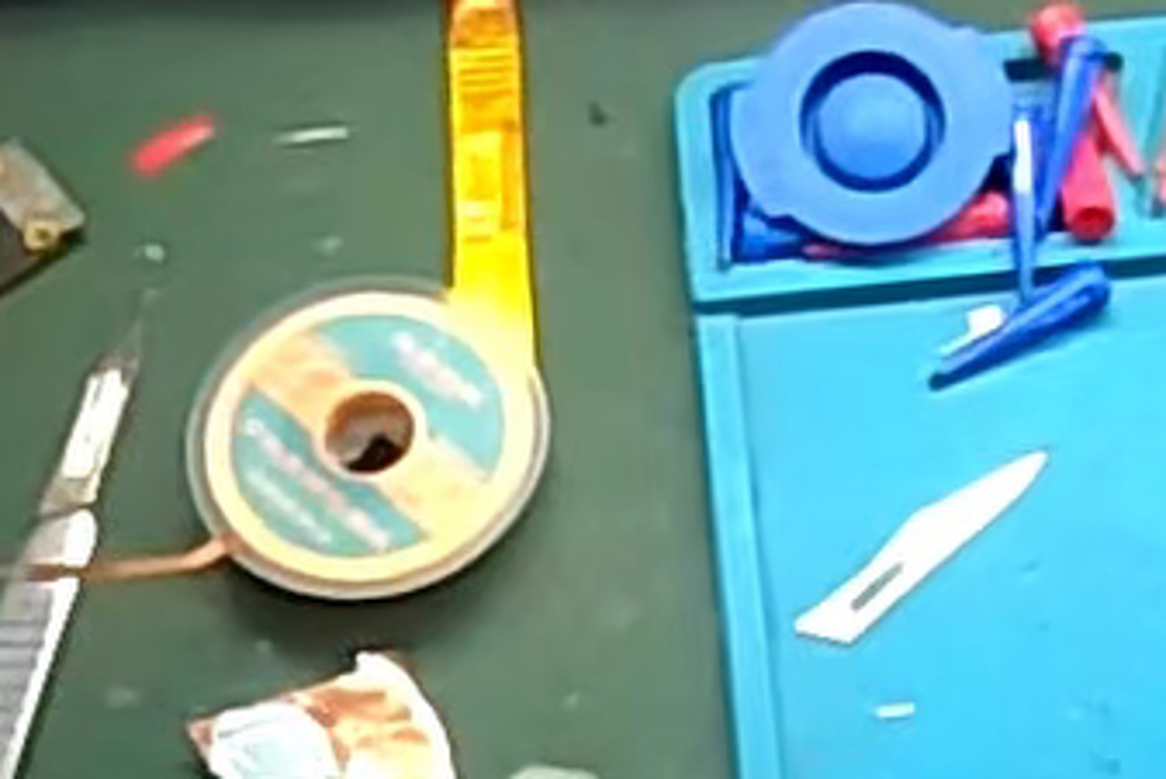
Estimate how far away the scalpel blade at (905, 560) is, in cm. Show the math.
Edge pixels: (817, 642), (1036, 452)
Actual size ≈ 3.8 cm
Apparent size = √((1036 - 817)² + (642 - 452)²) = 290 px
Focal length ≈ 2170 px
Depth = focal length · actual size / apparent size = 2170 · 3.8 / 290 = 28.4 cm
